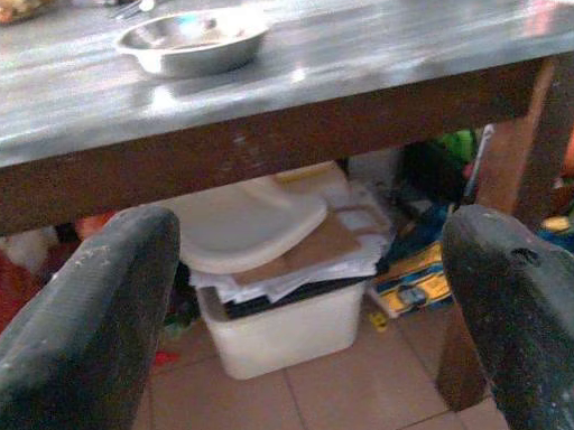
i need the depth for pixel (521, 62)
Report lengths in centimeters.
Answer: About 42.4 centimeters from the camera.
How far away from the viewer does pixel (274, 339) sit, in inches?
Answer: Looks like 34.4 inches.
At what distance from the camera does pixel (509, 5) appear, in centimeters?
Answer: That's 48.2 centimeters.
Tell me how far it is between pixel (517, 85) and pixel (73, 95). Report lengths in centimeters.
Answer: Roughly 40.2 centimeters in a straight line.
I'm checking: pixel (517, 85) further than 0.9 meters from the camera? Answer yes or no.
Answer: No.
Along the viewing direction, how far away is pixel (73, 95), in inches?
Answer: Maybe 13.6 inches.
